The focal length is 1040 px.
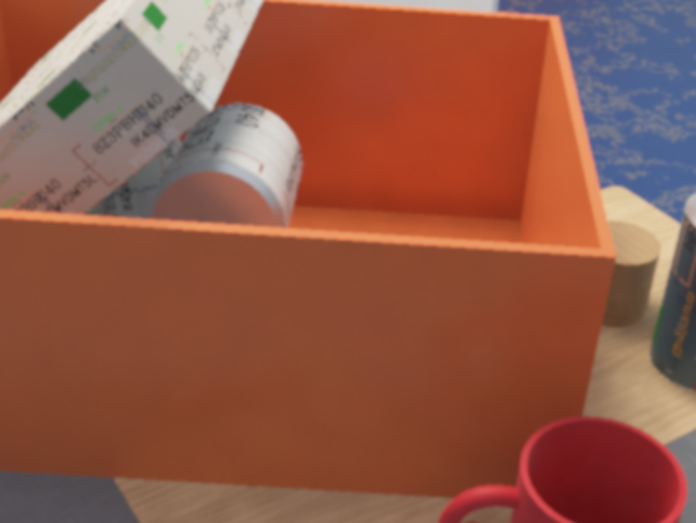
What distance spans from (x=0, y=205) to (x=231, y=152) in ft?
0.391

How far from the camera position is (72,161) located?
52.8cm

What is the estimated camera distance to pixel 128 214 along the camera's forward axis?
2.097ft

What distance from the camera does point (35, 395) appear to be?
56.2cm

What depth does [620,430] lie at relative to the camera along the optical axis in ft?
1.672

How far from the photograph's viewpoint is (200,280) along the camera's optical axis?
511 mm

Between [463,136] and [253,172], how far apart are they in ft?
0.903

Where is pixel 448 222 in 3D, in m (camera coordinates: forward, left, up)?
(0.817, -0.079, 0.031)

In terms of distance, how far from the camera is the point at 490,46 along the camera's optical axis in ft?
2.431

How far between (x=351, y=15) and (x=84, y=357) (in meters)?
0.324

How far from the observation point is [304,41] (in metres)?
0.750

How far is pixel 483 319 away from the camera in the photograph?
1.679ft

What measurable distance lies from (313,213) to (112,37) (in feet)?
1.135

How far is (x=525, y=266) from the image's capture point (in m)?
0.492

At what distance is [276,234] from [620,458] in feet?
0.673

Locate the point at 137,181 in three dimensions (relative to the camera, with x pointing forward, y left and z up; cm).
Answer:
(66.1, 13.1, 4.9)

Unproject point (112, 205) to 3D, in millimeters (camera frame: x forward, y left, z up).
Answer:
(646, 143, 34)
